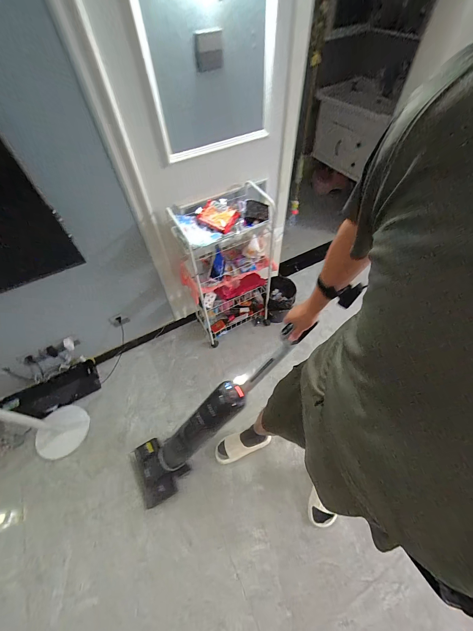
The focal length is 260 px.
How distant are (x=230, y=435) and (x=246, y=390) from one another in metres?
0.521

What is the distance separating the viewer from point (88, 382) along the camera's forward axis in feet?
5.280

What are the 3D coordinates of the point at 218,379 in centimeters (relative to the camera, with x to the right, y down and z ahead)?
(-11.6, 41.4, 167.6)

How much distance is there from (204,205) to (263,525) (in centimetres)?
154.2

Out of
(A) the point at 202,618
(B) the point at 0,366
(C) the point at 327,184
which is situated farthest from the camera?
(C) the point at 327,184

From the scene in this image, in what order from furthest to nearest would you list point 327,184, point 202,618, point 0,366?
1. point 327,184
2. point 0,366
3. point 202,618

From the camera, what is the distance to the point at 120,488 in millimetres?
1313

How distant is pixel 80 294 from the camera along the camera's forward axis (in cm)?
132.1

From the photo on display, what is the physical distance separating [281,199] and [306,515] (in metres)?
1.632

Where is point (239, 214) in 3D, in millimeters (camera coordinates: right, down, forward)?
(14, -461, 1181)

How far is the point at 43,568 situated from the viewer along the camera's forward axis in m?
1.168

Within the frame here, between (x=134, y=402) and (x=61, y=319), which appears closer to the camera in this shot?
(x=61, y=319)

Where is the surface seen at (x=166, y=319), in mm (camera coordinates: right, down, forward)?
(-481, 25, 1782)

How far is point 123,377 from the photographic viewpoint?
1.618 metres

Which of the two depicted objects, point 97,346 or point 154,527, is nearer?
point 154,527

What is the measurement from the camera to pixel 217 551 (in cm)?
118.7

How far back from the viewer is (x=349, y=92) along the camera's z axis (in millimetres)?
1933

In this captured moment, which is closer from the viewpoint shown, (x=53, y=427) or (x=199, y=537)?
(x=199, y=537)

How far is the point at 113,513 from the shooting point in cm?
125.8

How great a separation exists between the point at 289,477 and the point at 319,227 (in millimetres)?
2026

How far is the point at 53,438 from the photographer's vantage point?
143.7cm

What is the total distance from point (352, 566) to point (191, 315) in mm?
1597

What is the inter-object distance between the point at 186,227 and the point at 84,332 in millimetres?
912
